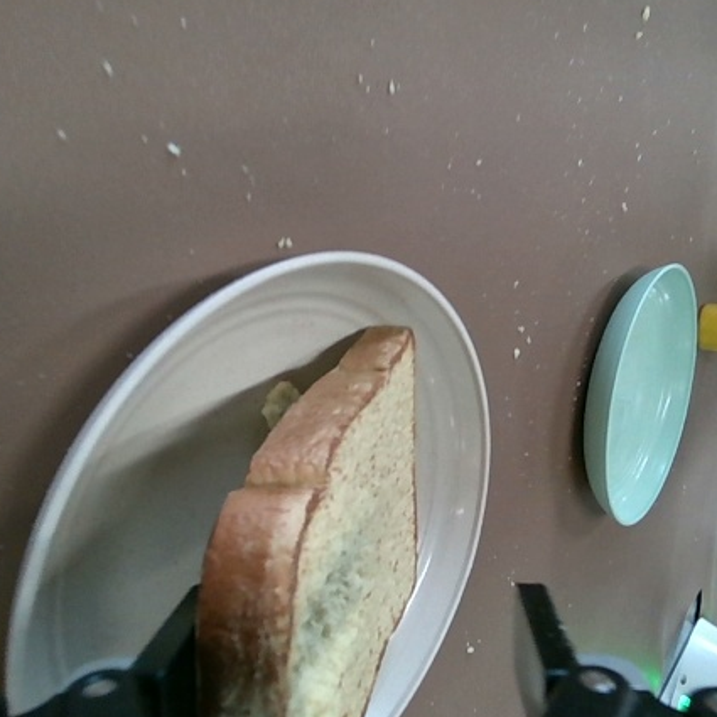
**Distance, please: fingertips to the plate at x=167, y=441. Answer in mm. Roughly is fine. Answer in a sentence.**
The Euclidean distance from the gripper fingertips to the plate at x=167, y=441 is 74 millimeters.

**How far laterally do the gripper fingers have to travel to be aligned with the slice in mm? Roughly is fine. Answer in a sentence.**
The lateral offset of the slice from the gripper fingertips is 12 millimeters to the left.

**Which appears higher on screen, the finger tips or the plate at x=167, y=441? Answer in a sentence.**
The plate at x=167, y=441 is higher in the shot.

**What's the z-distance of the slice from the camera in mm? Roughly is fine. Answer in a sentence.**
The slice has a depth from the camera of 145 millimeters.

